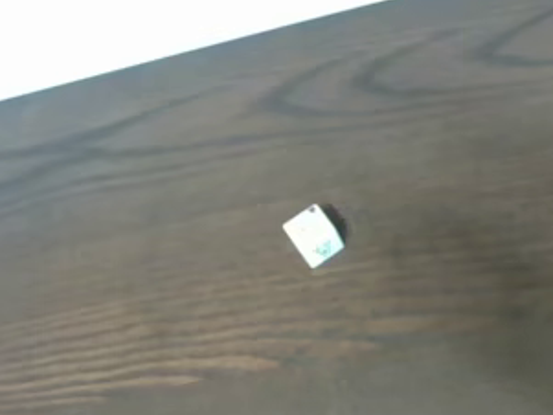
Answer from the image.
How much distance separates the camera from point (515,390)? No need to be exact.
Somewhere near 36 cm.
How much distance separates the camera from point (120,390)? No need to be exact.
Somewhere near 46 cm.
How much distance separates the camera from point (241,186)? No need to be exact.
Somewhere near 53 cm.
